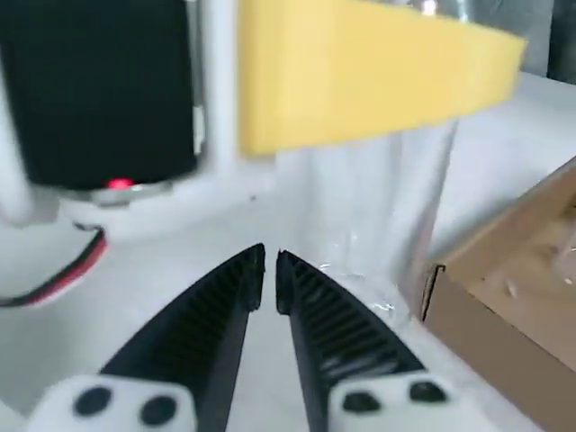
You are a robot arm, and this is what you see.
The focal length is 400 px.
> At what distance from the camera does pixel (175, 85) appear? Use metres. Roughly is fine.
0.06 metres
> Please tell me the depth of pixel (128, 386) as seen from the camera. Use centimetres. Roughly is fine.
8 centimetres
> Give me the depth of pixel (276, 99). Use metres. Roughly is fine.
0.06 metres
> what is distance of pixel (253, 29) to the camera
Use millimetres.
60 millimetres
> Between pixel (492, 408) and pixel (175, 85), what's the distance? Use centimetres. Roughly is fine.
22 centimetres
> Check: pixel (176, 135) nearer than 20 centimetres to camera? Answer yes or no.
Yes
